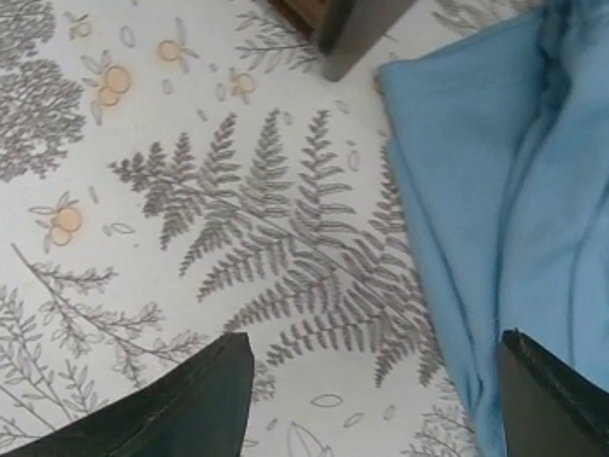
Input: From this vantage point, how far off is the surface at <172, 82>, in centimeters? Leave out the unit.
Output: 28.6
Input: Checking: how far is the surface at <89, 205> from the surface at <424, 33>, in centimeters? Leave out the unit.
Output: 15.4
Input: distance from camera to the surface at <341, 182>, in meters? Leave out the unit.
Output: 0.280
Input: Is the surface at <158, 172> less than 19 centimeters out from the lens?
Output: nope
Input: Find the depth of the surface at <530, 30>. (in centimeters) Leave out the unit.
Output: 27.1
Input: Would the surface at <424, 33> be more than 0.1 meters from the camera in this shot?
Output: yep
